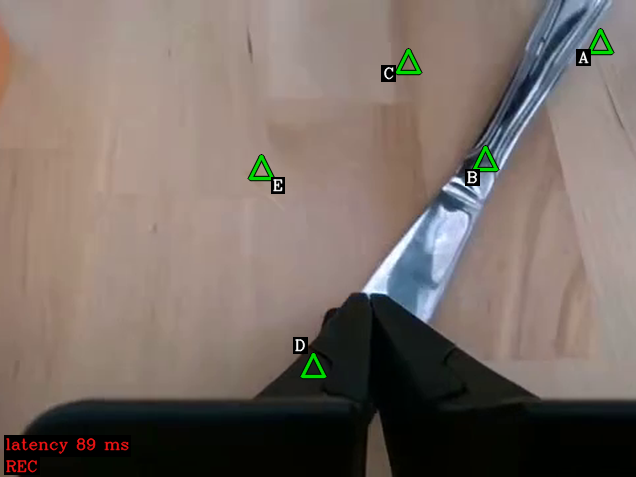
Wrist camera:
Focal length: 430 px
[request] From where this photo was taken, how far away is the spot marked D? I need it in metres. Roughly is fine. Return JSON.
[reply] {"answer_m": 0.07}
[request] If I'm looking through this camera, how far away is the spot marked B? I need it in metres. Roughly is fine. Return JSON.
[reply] {"answer_m": 0.13}
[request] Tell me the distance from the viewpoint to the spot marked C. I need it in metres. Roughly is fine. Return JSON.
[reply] {"answer_m": 0.14}
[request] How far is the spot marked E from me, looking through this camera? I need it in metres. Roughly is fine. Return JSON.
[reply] {"answer_m": 0.13}
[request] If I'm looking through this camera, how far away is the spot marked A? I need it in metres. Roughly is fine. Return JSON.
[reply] {"answer_m": 0.15}
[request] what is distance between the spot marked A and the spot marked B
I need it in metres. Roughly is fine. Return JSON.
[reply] {"answer_m": 0.06}
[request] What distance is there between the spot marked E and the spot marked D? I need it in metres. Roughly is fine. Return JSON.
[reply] {"answer_m": 0.08}
